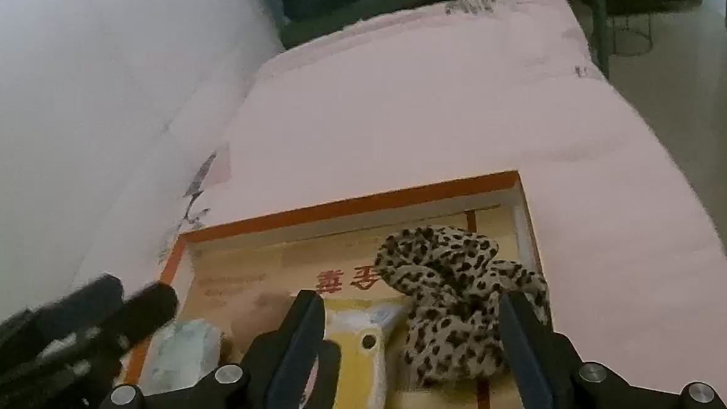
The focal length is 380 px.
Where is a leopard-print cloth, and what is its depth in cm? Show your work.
Location: (453, 278)
Opposite edges: (408, 315), (537, 273)
Size in the image = sqrt((537 - 408)^2 + (315 - 273)^2) = 136 px
Real size: about 7.0 cm
Distance from the camera = focal length * real size / size in the image = 380 * 7.0 / 136 = 19.6 cm
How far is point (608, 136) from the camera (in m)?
0.286
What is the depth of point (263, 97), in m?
0.536
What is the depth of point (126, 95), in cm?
36.5
